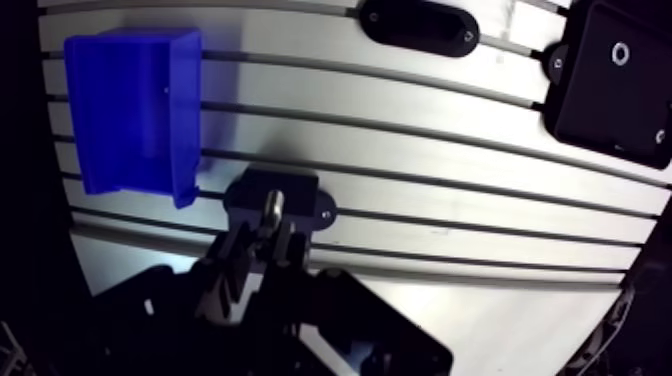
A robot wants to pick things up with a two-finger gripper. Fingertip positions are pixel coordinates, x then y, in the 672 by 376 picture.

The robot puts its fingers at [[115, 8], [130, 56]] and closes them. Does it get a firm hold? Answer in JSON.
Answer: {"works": true}

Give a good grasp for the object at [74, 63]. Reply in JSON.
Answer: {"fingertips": [[157, 133], [214, 128]]}

